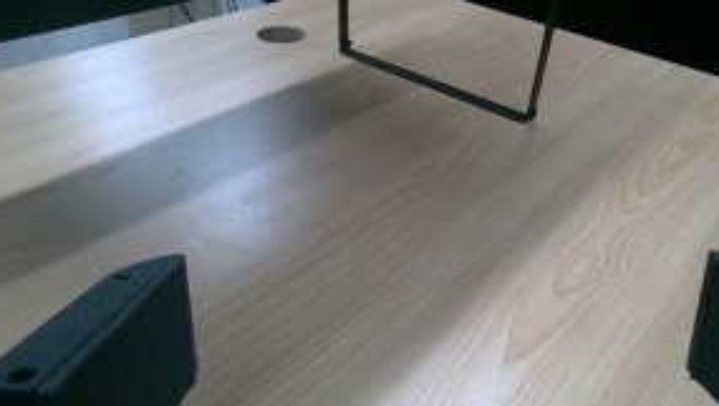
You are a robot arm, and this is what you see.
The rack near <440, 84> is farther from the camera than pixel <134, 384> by 48.3 centimetres.
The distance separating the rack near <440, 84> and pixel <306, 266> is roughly 30.4 centimetres.
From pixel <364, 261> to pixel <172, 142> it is 19.8 centimetres.
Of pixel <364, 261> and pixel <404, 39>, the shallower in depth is pixel <364, 261>.
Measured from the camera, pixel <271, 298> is 30.2 centimetres away.
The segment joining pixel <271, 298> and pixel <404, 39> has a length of 46.4 centimetres.
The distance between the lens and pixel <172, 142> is 43.7 centimetres.
